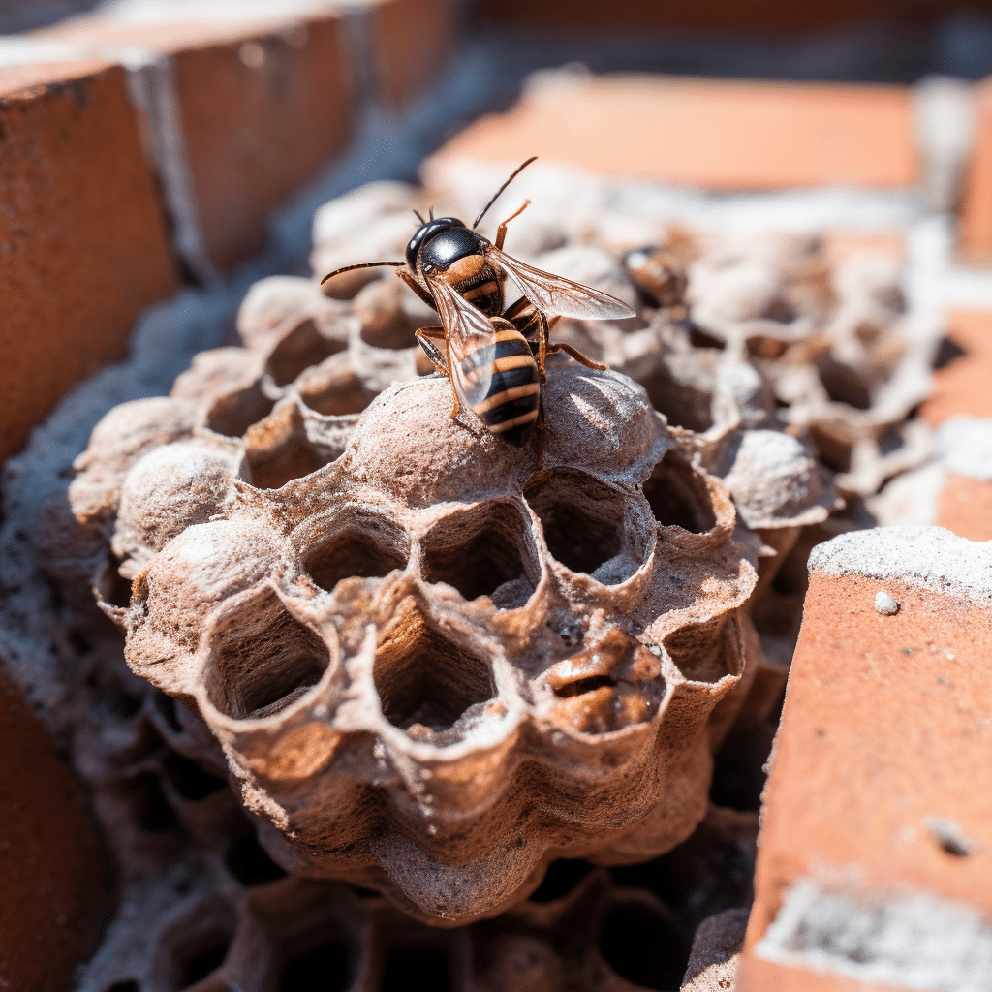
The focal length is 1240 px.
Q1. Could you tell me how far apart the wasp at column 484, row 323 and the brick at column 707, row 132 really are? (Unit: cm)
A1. 11.2

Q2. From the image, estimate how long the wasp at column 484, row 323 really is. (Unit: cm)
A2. 1.7

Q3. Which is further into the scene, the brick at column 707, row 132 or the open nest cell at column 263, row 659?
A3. brick

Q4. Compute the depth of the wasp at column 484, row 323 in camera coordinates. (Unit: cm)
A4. 8.0

